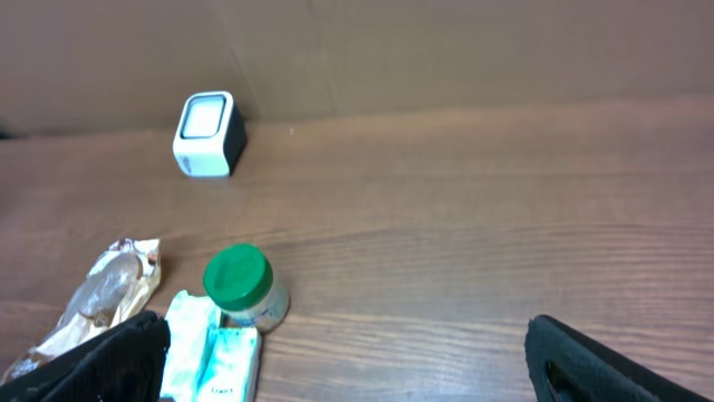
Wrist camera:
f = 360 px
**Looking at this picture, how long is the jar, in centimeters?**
Roughly 9.9 cm.

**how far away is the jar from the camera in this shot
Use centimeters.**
Roughly 34.5 cm.

